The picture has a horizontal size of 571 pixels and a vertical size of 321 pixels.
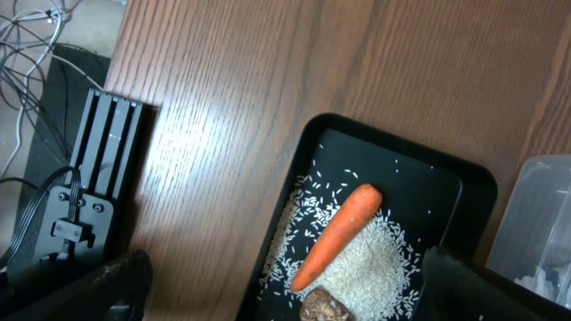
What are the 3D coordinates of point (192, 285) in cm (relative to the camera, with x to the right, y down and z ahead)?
(-10.5, 13.7, 31.7)

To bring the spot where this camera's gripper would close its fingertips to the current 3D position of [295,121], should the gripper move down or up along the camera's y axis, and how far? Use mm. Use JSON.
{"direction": "up", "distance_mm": 75}

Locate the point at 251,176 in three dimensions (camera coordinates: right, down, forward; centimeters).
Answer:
(-3.8, 1.6, 30.8)

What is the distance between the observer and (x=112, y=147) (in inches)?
11.10

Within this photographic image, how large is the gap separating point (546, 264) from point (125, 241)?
402mm

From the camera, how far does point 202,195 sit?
31.1cm

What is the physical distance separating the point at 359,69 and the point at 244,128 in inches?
5.29

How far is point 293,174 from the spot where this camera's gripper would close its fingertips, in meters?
0.204

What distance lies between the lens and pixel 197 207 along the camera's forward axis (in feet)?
1.023

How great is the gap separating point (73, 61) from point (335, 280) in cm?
124.7

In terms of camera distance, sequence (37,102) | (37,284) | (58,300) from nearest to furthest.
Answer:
(58,300)
(37,284)
(37,102)

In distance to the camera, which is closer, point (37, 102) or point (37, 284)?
point (37, 284)

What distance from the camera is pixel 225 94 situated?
304 millimetres

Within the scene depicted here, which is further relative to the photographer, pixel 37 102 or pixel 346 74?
pixel 37 102

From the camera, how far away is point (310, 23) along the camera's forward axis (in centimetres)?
29.6

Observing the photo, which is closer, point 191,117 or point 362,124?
point 362,124

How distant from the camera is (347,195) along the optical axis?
0.992ft

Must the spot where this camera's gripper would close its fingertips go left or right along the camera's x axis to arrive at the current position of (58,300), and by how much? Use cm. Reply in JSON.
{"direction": "left", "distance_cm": 4.8}

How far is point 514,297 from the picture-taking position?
2.38 inches

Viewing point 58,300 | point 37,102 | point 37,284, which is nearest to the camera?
point 58,300

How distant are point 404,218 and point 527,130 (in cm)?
15.4

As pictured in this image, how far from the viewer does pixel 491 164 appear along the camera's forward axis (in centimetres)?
29.7

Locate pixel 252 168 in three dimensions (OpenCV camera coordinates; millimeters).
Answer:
(-37, 8, 307)

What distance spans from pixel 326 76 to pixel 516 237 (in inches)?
9.65

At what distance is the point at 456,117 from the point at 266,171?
0.204 m

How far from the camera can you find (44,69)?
42.22 inches

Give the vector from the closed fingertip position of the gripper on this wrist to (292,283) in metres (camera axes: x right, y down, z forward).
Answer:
(0.006, 0.094, 0.208)
